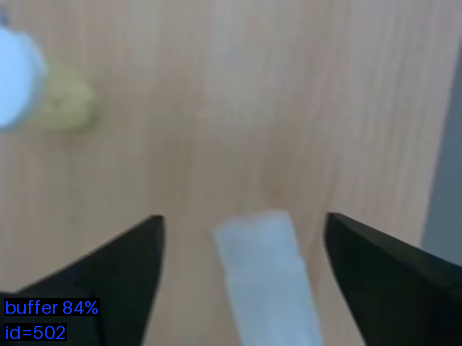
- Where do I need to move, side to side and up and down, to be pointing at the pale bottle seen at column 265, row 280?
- 1.2cm to the right; 4.2cm down
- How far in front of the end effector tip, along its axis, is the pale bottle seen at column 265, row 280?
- about 2.4cm
